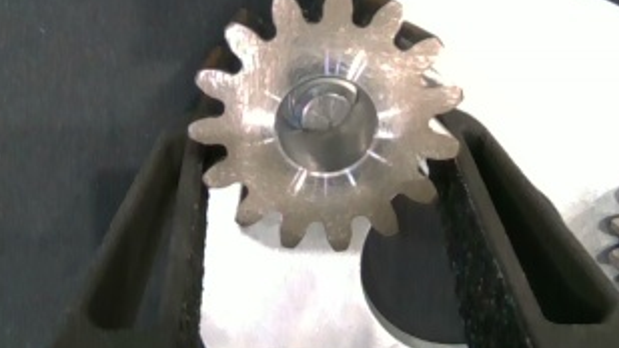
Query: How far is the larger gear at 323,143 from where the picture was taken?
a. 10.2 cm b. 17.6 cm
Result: a
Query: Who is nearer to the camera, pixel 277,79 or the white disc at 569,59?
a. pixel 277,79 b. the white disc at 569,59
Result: a
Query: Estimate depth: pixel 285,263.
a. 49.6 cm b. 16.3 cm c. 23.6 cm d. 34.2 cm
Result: b
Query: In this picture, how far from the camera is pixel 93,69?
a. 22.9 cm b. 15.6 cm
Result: b
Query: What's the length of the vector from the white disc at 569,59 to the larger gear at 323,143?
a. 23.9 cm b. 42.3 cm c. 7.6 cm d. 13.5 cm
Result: c
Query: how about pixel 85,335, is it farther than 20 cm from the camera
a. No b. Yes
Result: a
